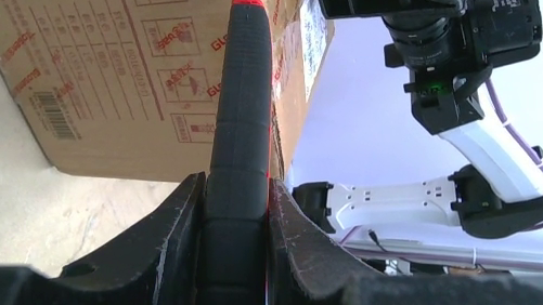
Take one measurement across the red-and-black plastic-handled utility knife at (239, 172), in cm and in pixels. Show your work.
Real span ≈ 1.6 cm
Edge pixels: (210, 171), (268, 174)
Apparent span = √((268 − 210)² + (174 − 171)²) = 58 px
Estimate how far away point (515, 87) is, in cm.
81.2
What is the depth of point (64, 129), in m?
0.295
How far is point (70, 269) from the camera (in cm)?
7.0
